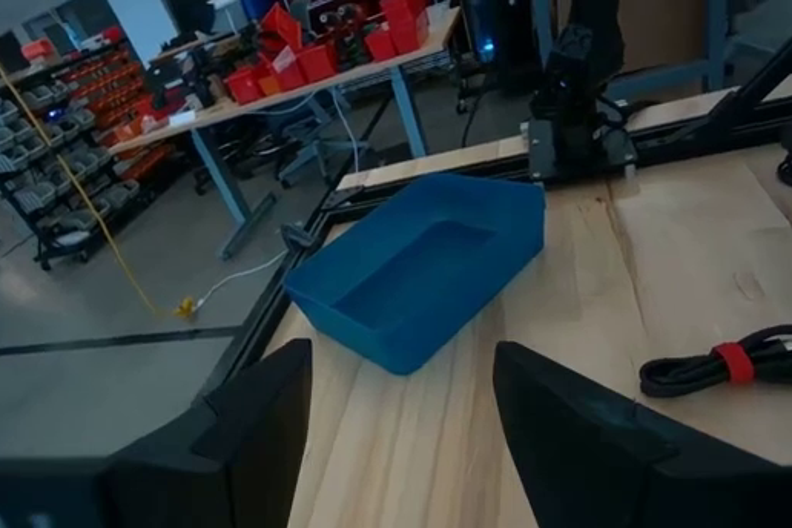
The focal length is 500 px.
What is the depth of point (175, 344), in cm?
253.8
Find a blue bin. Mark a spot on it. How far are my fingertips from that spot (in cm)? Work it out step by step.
Where the fingertips would meet: at (413, 368), depth: about 11.0 cm
Blue bin: at (396, 284), depth: about 60.1 cm
Forward = object depth - fingertip depth = 60.1 - 11.0 = 49.1 cm
Right of the fingertips: about 2.5 cm
Down from the fingertips: about -1.5 cm
Straight-line distance = sqrt(forward^2 + right^2 + down^2) = sqrt(49.1^2 + 2.5^2 + (-1.5)^2) = 49.2 cm
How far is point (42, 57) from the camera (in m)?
4.33
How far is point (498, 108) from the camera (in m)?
3.56
